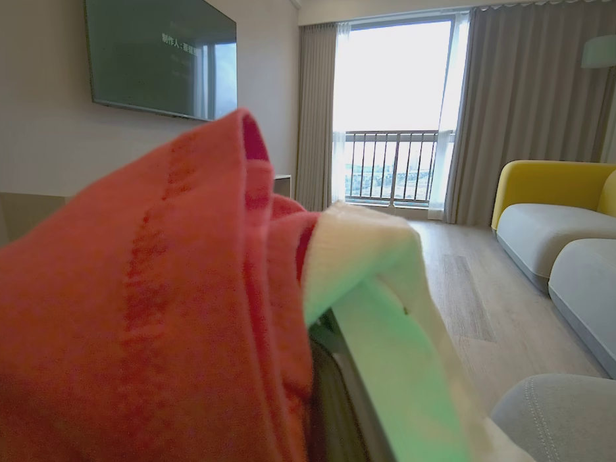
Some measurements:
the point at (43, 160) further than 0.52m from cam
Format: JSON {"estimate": true}
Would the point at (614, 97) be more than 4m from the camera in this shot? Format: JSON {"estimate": false}
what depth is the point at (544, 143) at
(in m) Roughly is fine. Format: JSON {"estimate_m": 2.9}
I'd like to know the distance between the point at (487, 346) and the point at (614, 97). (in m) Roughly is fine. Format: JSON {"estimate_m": 2.8}
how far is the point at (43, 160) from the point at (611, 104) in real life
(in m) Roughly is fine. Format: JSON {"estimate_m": 3.9}
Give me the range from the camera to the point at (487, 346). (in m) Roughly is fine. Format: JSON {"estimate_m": 1.2}
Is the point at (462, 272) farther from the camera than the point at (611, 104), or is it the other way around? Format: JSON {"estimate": "point at (611, 104)"}
